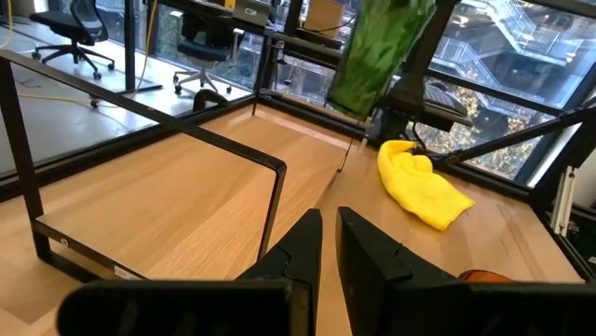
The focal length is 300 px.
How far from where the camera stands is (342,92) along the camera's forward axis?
16.88 inches

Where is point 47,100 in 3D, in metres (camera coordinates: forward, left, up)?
(1.963, 1.664, 0.463)

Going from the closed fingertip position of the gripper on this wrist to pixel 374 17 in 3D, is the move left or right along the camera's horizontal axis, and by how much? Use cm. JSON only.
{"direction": "right", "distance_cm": 8.6}

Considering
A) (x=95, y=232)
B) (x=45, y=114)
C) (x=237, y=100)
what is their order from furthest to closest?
(x=45, y=114) → (x=237, y=100) → (x=95, y=232)

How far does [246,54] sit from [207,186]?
2.447 metres

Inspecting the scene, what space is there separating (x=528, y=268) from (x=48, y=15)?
3222 millimetres

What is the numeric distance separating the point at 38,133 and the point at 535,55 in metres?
3.146

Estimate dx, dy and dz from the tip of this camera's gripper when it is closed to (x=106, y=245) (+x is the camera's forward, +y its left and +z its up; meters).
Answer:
(0.137, 0.170, -0.043)

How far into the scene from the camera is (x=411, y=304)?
1.91 inches

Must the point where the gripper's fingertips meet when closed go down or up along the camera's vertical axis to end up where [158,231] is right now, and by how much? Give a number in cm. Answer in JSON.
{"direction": "down", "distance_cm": 3.7}

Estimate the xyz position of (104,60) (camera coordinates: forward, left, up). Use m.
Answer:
(2.644, 1.736, 0.978)

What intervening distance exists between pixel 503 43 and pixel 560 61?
40.1 centimetres

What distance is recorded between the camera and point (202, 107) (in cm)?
66.7

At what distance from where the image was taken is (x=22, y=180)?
0.228 m

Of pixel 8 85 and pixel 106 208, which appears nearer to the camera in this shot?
pixel 8 85

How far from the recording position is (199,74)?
2.632m

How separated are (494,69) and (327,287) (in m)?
2.392

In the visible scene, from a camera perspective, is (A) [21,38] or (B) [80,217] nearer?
(B) [80,217]

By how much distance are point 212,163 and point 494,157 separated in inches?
27.14

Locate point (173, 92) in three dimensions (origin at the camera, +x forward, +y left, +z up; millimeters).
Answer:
(2571, 1087, 666)

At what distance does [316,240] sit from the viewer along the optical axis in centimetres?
7.7

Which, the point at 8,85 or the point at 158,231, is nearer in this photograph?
the point at 8,85

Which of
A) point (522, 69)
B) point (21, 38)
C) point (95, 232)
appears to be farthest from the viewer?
point (21, 38)

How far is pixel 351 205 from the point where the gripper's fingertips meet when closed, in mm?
382

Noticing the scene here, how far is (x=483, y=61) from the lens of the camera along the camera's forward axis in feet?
6.897

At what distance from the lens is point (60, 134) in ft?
5.462

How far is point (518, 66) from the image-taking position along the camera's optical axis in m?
2.095
